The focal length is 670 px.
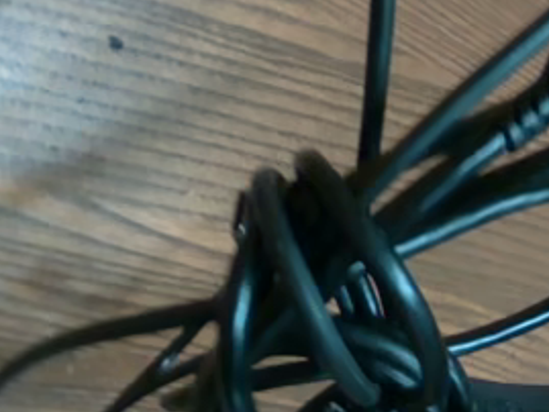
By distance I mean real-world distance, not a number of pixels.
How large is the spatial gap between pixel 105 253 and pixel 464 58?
24.5 centimetres

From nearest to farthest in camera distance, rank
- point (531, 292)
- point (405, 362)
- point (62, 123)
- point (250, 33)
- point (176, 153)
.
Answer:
point (405, 362)
point (62, 123)
point (176, 153)
point (250, 33)
point (531, 292)

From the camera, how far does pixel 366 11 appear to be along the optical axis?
1.142 ft

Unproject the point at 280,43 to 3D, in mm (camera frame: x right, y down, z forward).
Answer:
(2, -75, 315)

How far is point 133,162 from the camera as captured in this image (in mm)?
270

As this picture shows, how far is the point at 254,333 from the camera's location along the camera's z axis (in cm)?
11.2

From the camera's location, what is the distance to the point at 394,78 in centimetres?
36.1

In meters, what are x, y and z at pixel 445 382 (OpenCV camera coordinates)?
(0.033, 0.034, 0.128)

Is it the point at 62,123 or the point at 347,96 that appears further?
the point at 347,96

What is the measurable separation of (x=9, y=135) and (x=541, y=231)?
1.130 ft

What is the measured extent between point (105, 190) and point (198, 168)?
0.044m

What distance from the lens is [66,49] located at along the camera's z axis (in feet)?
0.831

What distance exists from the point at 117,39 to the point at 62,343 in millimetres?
122

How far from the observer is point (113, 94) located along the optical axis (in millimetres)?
265

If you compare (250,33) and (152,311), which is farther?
(250,33)

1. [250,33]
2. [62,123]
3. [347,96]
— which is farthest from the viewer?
[347,96]

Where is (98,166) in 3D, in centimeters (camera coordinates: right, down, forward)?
(-6.9, -1.5, 26.1)

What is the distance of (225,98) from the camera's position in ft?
0.972

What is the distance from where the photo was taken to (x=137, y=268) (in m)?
0.271

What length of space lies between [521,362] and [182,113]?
0.289 m

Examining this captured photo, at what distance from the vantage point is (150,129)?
0.901 feet

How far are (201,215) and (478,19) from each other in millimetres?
221

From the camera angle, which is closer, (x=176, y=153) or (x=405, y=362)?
(x=405, y=362)
